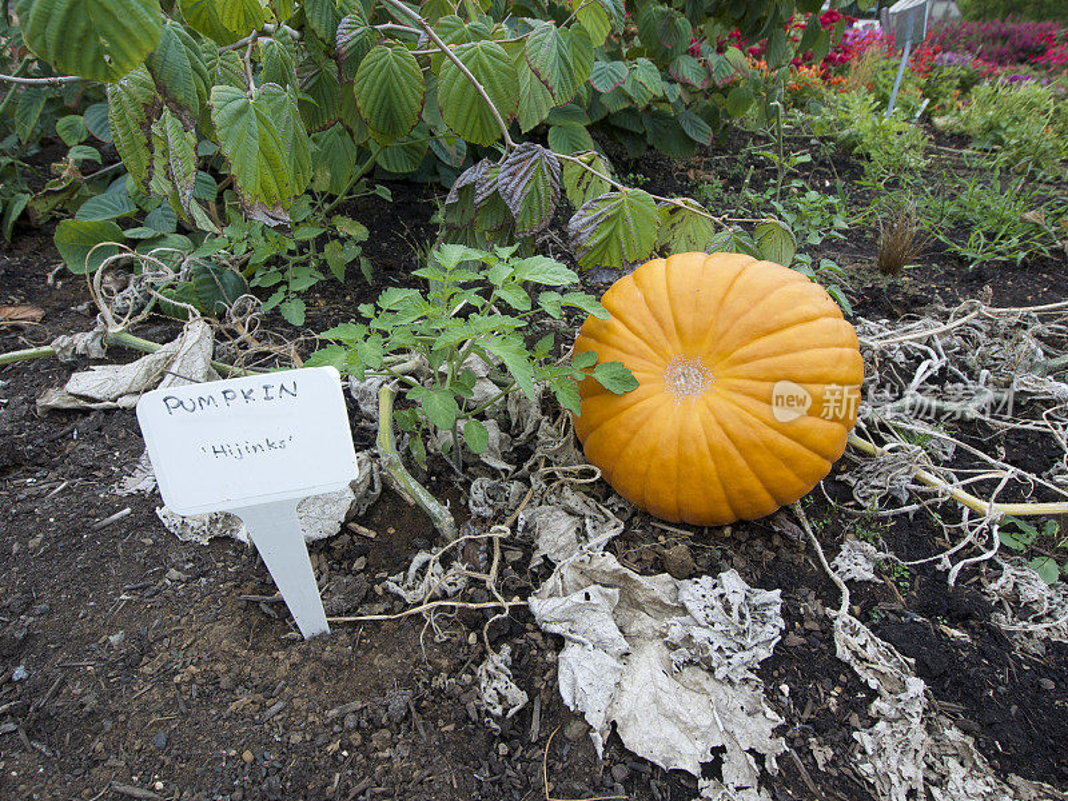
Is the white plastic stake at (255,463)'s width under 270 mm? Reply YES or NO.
YES
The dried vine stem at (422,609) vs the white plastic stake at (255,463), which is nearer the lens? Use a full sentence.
Of the white plastic stake at (255,463) and the dried vine stem at (422,609), the one nearer the lens is the white plastic stake.
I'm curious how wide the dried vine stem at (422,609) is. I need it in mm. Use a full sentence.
The dried vine stem at (422,609) is roughly 6 mm across.
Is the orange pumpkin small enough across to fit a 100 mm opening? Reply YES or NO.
NO
